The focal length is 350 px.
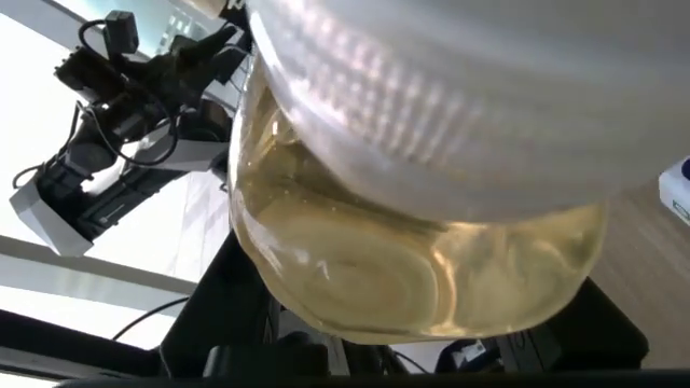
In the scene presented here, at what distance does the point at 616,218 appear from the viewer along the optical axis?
342 mm

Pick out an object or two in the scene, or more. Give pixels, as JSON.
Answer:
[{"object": "bottle", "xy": [431, 205]}]

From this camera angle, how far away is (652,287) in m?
0.302

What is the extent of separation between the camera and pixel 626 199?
0.342m

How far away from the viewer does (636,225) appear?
0.328 metres

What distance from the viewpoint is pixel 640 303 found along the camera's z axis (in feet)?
0.994

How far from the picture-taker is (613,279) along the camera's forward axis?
1.059ft
